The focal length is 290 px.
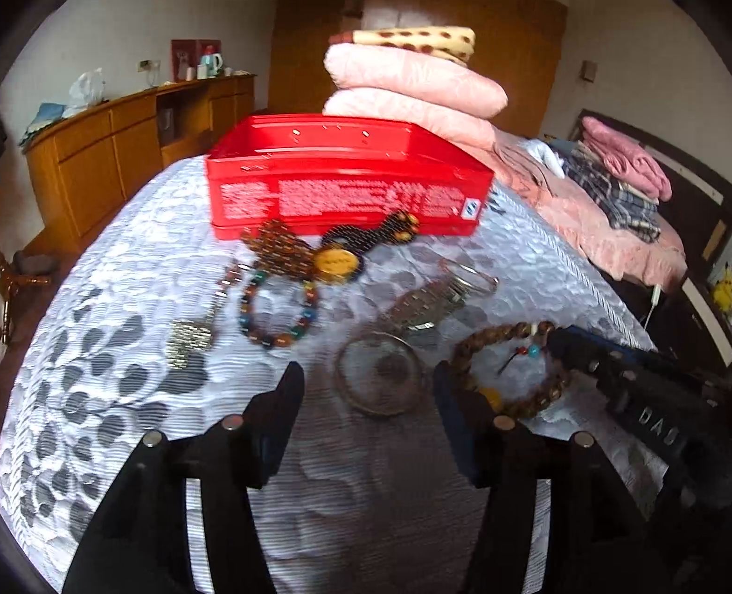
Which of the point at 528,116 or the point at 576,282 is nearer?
the point at 576,282

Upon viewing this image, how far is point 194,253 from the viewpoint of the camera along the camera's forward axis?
196 millimetres

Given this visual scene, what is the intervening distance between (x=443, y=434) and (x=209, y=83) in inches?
97.80

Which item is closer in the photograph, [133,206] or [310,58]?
[133,206]

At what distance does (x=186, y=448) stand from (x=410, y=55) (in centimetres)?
110.6

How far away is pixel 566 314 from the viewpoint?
0.198m

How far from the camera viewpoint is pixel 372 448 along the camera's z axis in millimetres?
113

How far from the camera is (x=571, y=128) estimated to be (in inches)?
78.39

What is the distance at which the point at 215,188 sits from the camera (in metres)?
0.179

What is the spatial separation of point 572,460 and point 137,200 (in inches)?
16.95

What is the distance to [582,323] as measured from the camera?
0.192 meters

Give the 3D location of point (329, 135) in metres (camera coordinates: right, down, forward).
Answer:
(-0.054, -0.233, 0.367)

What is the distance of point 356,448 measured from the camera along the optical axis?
0.113 meters

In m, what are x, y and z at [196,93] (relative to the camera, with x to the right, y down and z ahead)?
(-1.306, -1.557, 1.490)

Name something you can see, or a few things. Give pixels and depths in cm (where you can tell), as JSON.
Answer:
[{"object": "medallion", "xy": [337, 265], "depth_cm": 19.1}, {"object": "round bangle", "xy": [381, 373]}, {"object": "tin", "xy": [344, 179], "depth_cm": 19.9}, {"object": "bedspread", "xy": [531, 254], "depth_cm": 26.0}]

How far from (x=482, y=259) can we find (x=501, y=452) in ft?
0.664

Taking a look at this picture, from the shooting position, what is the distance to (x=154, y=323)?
14.2 centimetres

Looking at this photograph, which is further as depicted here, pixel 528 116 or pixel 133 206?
pixel 528 116
